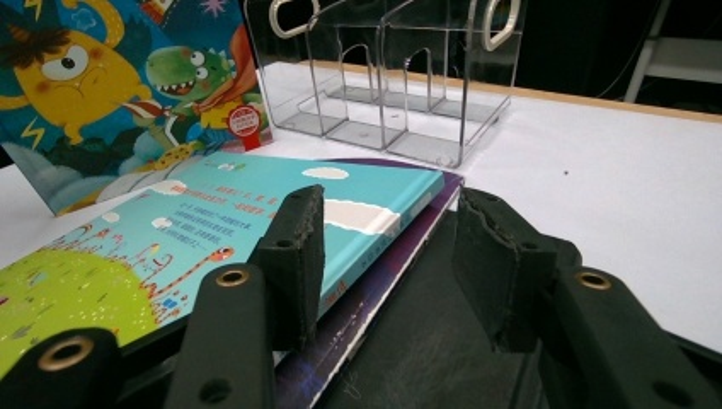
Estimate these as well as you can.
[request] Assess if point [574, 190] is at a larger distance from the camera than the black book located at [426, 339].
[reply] Yes.
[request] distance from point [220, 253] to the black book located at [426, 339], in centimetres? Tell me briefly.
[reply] From point [220, 253] to the black book located at [426, 339] it is 12.3 cm.
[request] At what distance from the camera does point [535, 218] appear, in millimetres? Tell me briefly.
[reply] From the lens, point [535, 218] is about 271 mm away.
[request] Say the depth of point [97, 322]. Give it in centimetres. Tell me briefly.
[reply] In camera coordinates, point [97, 322] has a depth of 18.6 cm.
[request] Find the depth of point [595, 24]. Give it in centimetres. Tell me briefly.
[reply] In camera coordinates, point [595, 24] has a depth of 134.9 cm.
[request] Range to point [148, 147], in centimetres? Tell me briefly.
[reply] Point [148, 147] lies at roughly 35.5 cm from the camera.
